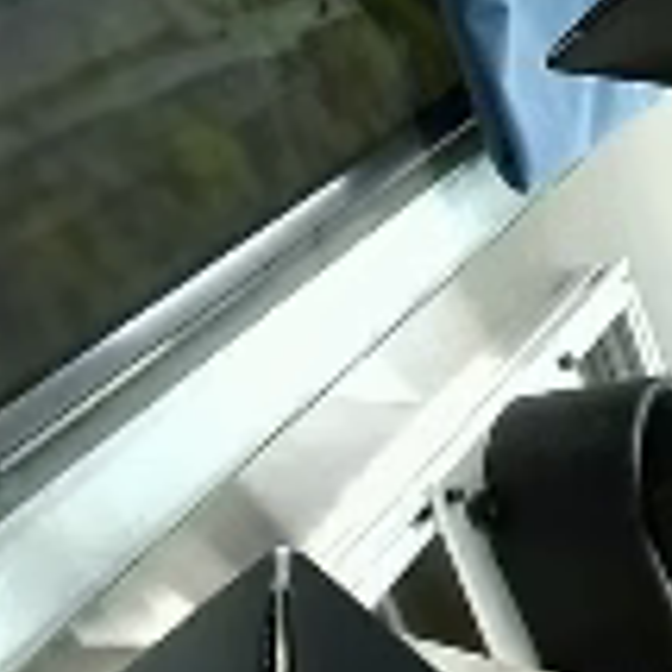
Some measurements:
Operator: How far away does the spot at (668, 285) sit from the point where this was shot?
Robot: Roughly 861mm from the viewpoint.
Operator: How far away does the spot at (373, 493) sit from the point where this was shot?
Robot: Roughly 598mm from the viewpoint.
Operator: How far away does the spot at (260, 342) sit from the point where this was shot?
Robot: Roughly 562mm from the viewpoint.
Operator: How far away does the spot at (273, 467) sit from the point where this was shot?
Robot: Roughly 556mm from the viewpoint.
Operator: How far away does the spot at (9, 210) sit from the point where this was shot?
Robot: Roughly 470mm from the viewpoint.
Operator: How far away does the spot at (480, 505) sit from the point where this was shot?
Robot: Roughly 635mm from the viewpoint.
